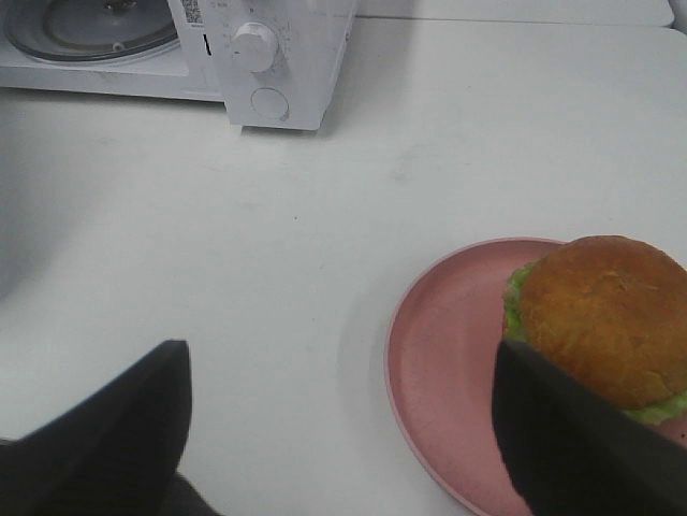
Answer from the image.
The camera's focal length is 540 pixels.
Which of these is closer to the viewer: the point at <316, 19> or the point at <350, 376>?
point at <350, 376>
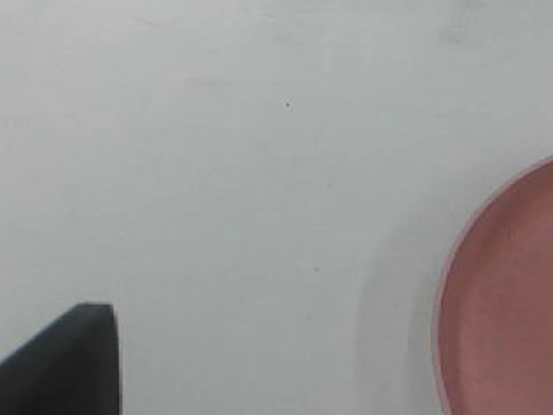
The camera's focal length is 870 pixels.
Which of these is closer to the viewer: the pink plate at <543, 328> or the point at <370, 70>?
pink plate at <543, 328>
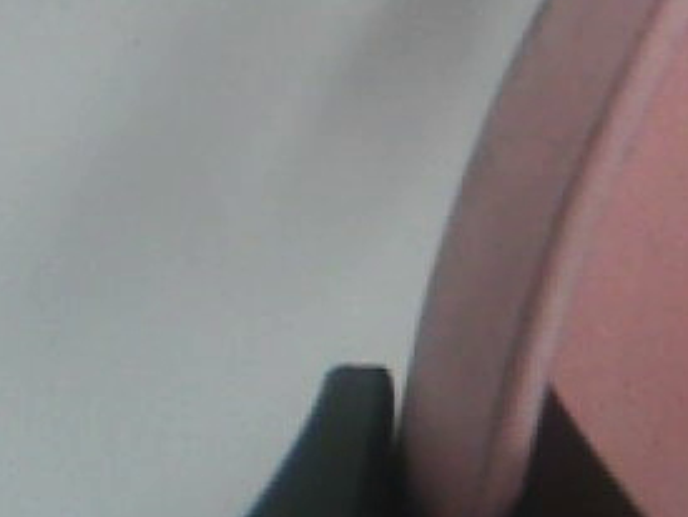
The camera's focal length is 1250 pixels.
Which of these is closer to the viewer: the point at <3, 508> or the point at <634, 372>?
point at <634, 372>
